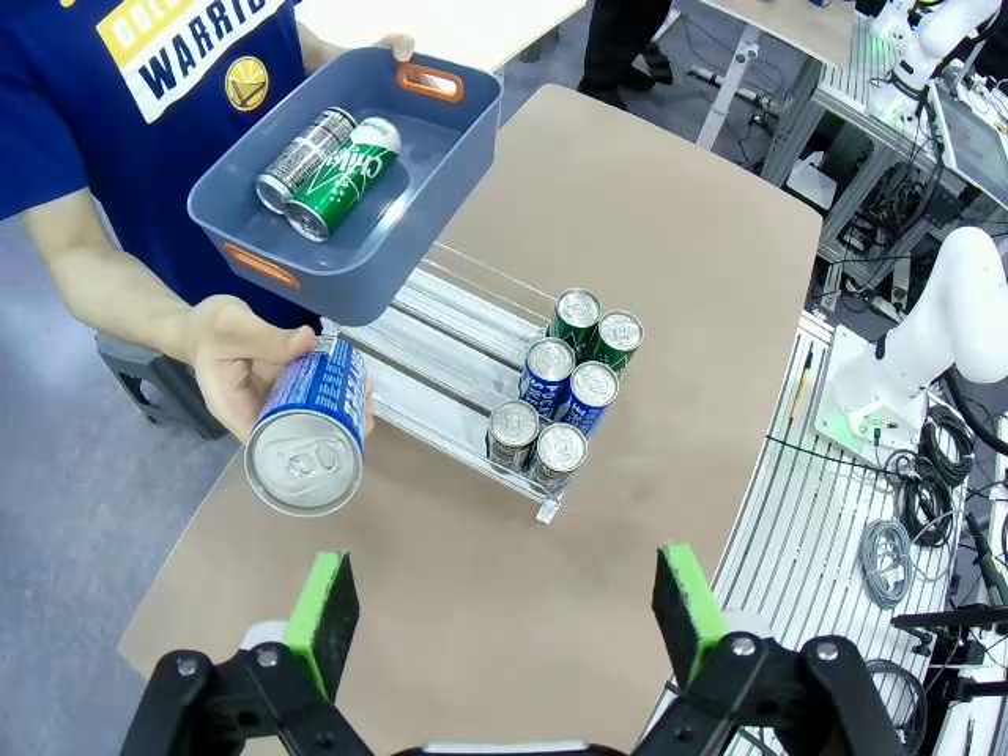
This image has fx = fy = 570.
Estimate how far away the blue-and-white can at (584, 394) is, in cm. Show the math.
Real size ≈ 4.6 cm
Edges: (568, 386), (607, 405)
Size in the image = √((607 - 568)² + (405 - 386)²) = 43 px
Distance = focal length · real size / size in the image = 570 · 4.6 / 43 = 61.0 cm
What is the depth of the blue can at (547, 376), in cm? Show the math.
Real size ≈ 4.6 cm
Edges: (525, 367), (565, 384)
Size in the image = √((565 - 525)² + (384 - 367)²) = 43 px
Distance = focal length · real size / size in the image = 570 · 4.6 / 43 = 61.0 cm
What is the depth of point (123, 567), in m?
1.359
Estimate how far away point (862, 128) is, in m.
1.387
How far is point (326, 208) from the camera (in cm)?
48.2
